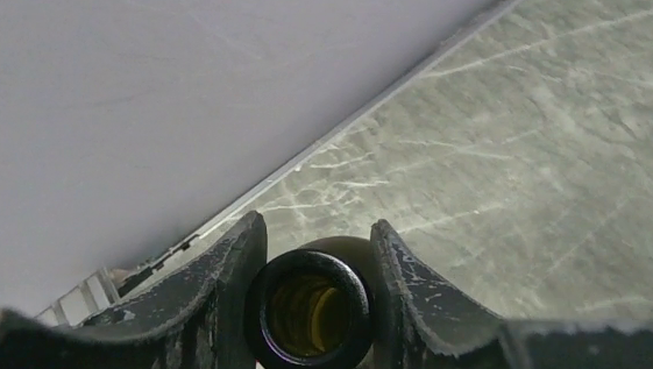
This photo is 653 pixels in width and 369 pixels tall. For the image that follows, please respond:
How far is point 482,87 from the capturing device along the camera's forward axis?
0.425m

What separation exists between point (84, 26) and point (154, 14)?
0.035m

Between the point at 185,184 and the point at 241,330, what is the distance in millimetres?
315

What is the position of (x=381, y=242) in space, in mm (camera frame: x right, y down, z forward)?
(14, 14, 125)

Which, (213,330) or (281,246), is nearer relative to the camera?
(213,330)

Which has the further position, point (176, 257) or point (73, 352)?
point (176, 257)

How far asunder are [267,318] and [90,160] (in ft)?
0.830

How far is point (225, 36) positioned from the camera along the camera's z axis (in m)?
0.307

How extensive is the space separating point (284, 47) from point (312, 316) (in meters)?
0.253

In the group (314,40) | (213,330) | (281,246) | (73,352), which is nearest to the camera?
(73,352)

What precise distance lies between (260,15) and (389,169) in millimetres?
174

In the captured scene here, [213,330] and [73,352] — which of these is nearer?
[73,352]

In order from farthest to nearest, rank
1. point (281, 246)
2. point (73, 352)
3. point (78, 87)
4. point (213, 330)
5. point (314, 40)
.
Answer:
1. point (281, 246)
2. point (314, 40)
3. point (78, 87)
4. point (213, 330)
5. point (73, 352)

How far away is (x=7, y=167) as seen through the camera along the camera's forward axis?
0.291 meters

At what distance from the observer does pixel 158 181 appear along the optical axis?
1.269 ft

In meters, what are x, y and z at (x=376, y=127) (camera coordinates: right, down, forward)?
(0.044, -0.050, 0.436)

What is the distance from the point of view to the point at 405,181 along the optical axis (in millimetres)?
417

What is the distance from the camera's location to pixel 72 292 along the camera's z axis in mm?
451

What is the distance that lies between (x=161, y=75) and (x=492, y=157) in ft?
0.856

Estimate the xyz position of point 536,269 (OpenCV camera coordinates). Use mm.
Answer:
(158, 64, 375)

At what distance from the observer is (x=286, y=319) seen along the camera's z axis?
125 millimetres

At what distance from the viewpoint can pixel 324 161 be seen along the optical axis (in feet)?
1.440

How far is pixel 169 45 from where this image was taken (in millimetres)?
288
